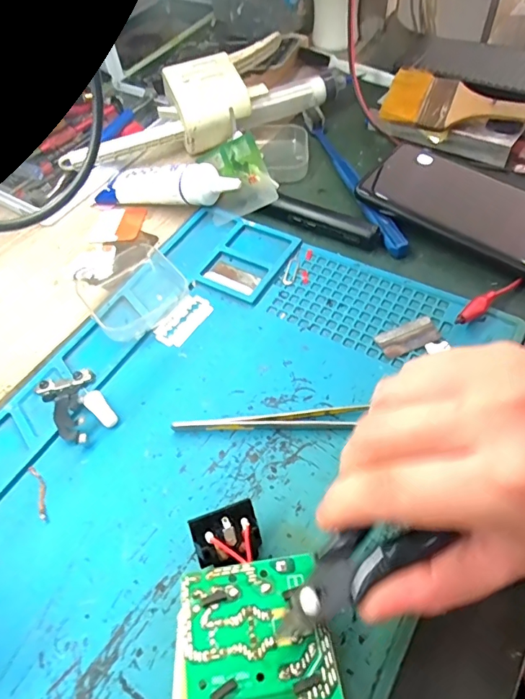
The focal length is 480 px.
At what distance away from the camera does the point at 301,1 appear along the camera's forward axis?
0.501 m

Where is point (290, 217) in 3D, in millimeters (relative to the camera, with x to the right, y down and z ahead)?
(21, -100, 362)

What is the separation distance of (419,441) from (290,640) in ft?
0.307

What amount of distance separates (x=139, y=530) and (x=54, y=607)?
0.160 ft

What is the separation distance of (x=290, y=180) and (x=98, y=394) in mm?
236

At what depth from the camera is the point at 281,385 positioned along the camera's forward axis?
284mm

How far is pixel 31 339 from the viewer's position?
329 mm

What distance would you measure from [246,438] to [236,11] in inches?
18.36

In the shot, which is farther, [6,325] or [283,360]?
[6,325]

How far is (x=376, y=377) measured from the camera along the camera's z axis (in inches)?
11.15

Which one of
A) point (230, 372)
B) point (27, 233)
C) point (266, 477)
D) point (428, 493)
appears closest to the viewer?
point (428, 493)

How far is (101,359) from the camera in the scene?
0.990 ft

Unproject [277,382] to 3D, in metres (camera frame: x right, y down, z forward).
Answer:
(0.009, 0.020, 0.285)

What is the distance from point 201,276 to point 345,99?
0.805 ft

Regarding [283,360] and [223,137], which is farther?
[223,137]

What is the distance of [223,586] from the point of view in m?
0.200

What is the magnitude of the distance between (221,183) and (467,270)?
0.188 meters

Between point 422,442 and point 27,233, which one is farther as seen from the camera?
point 27,233

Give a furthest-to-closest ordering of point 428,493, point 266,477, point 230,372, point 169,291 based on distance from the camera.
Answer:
1. point 169,291
2. point 230,372
3. point 266,477
4. point 428,493

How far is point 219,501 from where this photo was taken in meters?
0.248

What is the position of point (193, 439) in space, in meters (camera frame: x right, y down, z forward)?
(-0.039, 0.051, 0.268)

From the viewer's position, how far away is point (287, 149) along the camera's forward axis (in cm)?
43.0

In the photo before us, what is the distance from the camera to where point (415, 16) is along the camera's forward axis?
513 millimetres
